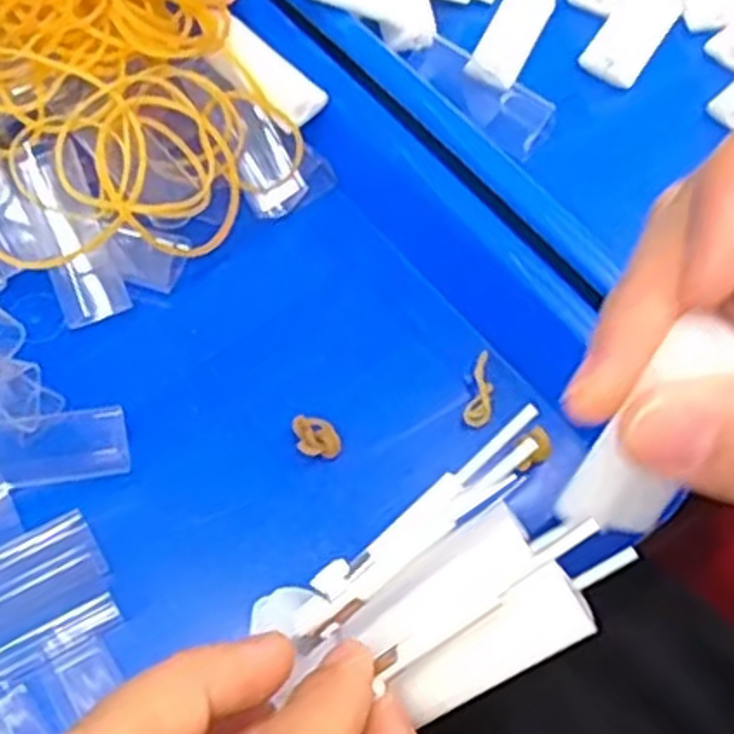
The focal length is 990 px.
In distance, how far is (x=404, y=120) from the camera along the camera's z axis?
32.2 centimetres

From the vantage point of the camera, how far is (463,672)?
19.7 cm

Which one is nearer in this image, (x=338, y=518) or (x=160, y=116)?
(x=338, y=518)

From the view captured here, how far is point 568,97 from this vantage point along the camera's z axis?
36.7cm

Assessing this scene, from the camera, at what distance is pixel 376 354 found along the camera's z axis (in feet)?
1.006

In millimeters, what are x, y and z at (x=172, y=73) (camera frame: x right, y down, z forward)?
(-60, -89, 307)

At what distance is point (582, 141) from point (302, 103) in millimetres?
106

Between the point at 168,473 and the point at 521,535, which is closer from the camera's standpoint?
the point at 521,535

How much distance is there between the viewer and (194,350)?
0.303m

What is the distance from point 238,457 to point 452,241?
0.313 ft

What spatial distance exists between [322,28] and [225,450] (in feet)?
0.485

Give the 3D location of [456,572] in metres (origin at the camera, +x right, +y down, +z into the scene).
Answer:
(0.019, 0.043, 0.208)

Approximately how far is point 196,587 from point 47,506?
0.048 m

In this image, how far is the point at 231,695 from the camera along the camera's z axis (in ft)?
0.559

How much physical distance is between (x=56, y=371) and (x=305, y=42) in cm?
13.6

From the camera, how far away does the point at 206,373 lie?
29.8cm

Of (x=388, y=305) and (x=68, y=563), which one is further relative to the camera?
(x=388, y=305)

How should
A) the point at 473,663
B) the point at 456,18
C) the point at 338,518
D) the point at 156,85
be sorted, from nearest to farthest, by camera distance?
1. the point at 473,663
2. the point at 338,518
3. the point at 156,85
4. the point at 456,18

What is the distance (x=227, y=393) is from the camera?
295mm

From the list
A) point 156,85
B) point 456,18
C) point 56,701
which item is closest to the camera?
point 56,701

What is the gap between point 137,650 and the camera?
0.255 metres

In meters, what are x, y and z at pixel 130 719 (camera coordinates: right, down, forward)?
(-0.039, 0.057, 0.156)
